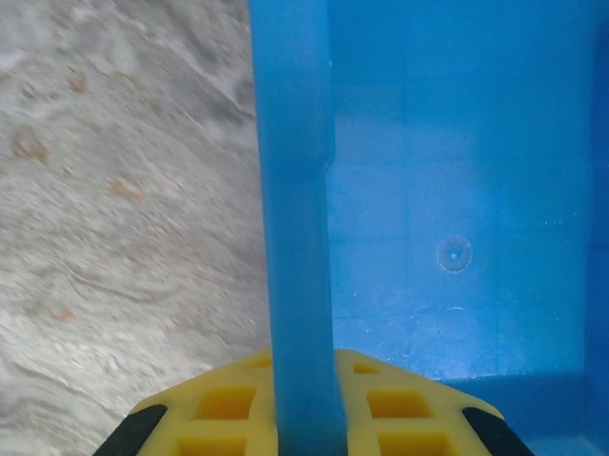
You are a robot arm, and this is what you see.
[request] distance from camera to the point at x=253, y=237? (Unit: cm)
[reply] 16.5 cm
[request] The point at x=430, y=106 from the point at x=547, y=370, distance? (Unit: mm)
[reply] 132 mm
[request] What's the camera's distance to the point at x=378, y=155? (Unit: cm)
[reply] 15.6 cm
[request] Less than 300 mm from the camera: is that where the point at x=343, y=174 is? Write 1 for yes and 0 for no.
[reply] 1
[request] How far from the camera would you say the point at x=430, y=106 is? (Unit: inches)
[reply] 6.1 in
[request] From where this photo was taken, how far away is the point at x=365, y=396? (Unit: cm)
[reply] 6.7 cm
